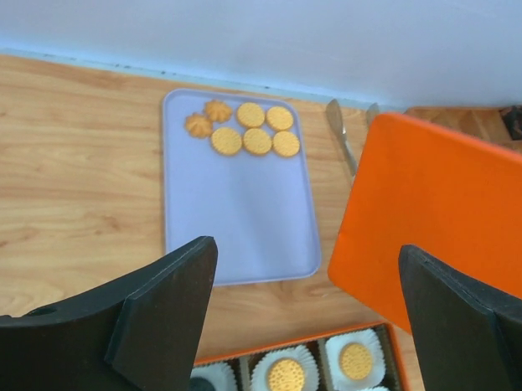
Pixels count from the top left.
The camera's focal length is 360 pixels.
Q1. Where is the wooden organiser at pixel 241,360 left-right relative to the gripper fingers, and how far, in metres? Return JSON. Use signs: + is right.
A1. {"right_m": -0.076}

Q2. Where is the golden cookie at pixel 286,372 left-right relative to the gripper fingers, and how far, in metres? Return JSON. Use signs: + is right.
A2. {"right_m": -0.026}

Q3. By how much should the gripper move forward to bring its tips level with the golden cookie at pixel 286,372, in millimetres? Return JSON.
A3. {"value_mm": 50}

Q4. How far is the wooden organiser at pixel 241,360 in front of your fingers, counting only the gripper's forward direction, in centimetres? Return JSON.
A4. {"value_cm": 4.8}

